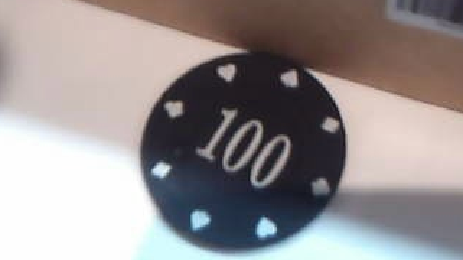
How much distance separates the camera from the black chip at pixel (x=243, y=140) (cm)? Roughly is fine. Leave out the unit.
12
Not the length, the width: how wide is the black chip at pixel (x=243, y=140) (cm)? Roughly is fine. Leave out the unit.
4
